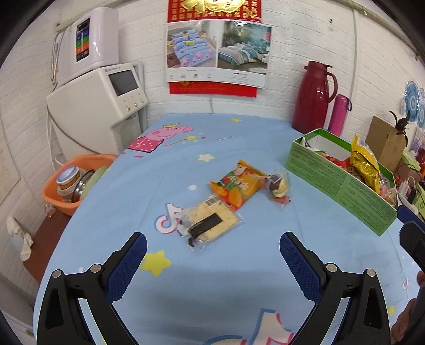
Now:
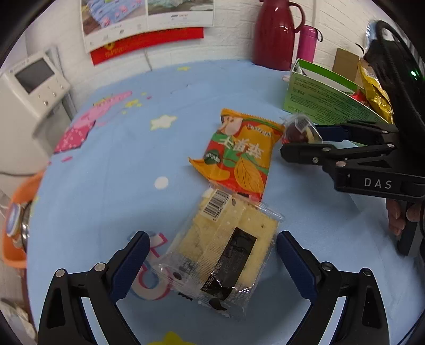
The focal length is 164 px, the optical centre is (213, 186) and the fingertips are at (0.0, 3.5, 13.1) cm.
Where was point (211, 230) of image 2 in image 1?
[204, 210]
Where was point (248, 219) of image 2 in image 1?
[223, 212]
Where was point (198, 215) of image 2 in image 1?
[201, 203]
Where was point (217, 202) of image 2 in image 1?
[212, 201]
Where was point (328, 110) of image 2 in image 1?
[314, 172]
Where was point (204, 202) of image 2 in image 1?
[207, 199]
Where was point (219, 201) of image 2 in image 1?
[214, 200]
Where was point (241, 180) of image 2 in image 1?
[230, 198]
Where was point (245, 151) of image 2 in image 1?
[238, 184]
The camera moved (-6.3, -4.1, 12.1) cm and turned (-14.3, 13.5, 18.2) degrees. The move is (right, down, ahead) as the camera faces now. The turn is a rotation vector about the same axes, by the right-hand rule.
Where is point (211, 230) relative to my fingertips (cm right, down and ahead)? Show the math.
Match in image 1: (204, 210)
Lens distortion: small
With the camera's turn undone = (204, 210) rotated by (14.3, -13.5, -18.2) degrees = (166, 177)
Disparity in y = 177 - 230 = -53 px
Pixels from centre = 177 - 186 = -9 px
Depth = (focal length * move down - pixels from centre * move ahead) / disparity = (164 * (-4.1) - (-9) * 12.1) / (-53) = (-672.4 - (-108.9)) / (-53) = -563.5 / (-53) = 10.6 cm
Right of the camera = (x - centre x) * depth / focal length = (211 - 213) * 10.6 / 164 = -0.1 cm
Down from the camera = (y - centre y) * depth / focal length = (230 - 186) * 10.6 / 164 = 2.8 cm
Offset = (right, down, depth) - fingertips = (-0.1, 2.8, 10.6) - (0.0, 3.5, 13.1) = (-0.1, -0.7, -2.5) cm
Between the fingers? maybe
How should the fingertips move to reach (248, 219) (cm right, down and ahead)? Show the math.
Match in image 1: (223, 212)
Lens distortion: small
With the camera's turn undone = (223, 212) rotated by (14.3, -13.5, -18.2) degrees = (186, 173)
Disparity in x = 186 - 248 = -62 px
Pixels from centre = 186 - 213 = -27 px
Depth = (focal length * move right - pixels from centre * move ahead) / disparity = (164 * (-6.3) - (-27) * 12.1) / (-62) = (-1033.2 - (-326.7)) / (-62) = -706.5 / (-62) = 11.4 cm
Right of the camera = (x - centre x) * depth / focal length = (248 - 213) * 11.4 / 164 = 2.4 cm
Down from the camera = (y - centre y) * depth / focal length = (219 - 186) * 11.4 / 164 = 2.3 cm
Offset = (right, down, depth) - fingertips = (2.4, 2.3, 11.4) - (0.0, 3.5, 13.1) = (2.4, -1.2, -1.7) cm
Between the fingers? maybe
